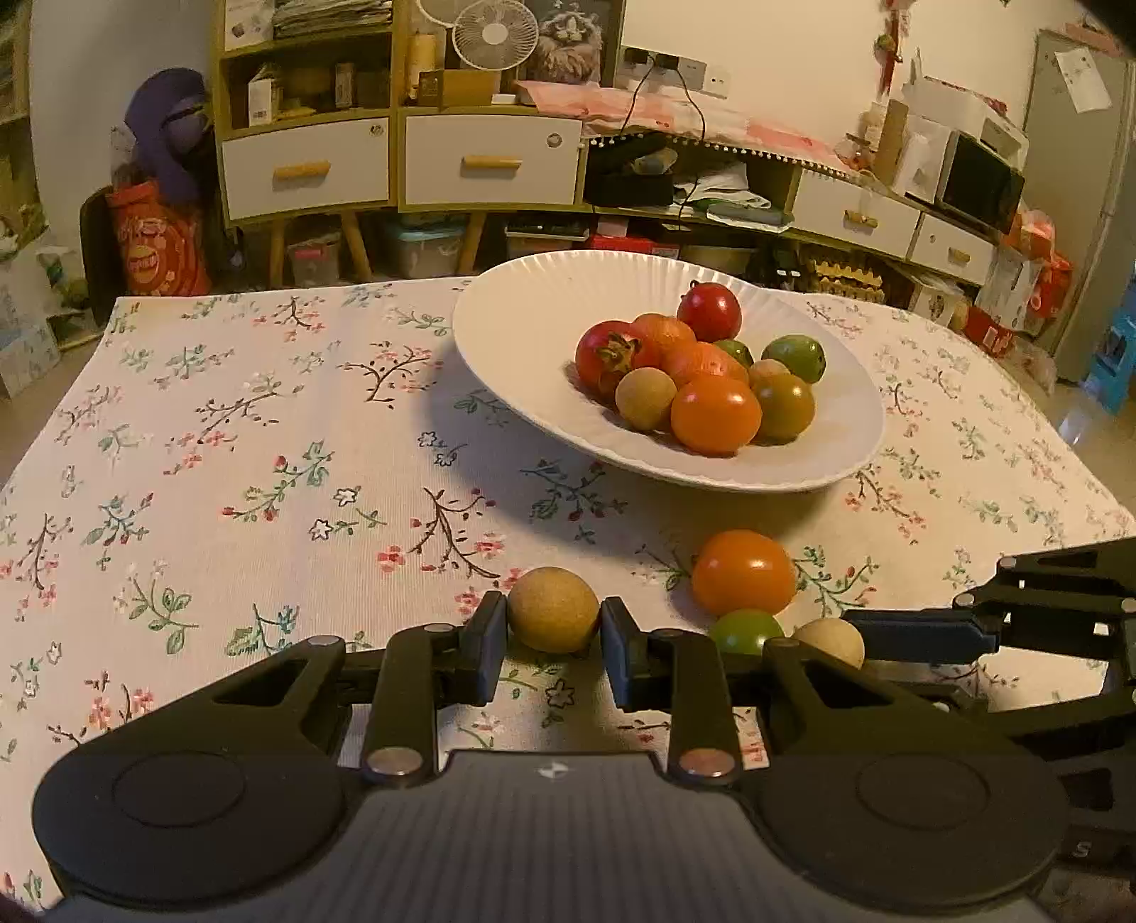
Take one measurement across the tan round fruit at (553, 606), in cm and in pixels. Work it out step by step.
Real size ≈ 2.5 cm
Edge pixels: (545, 652), (560, 568)
Size in pixels = √((560 - 545)² + (652 - 568)²) = 85 px
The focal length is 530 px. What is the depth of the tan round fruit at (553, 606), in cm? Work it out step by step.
Depth = focal length · real size / size in pixels = 530 · 2.5 / 85 = 15.6 cm
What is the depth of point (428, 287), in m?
0.337
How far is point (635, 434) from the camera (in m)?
0.215
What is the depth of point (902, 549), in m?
0.203
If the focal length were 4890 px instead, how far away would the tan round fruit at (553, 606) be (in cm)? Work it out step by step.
Depth = focal length · real size / size in pixels = 4890 · 2.5 / 85 = 143.8 cm
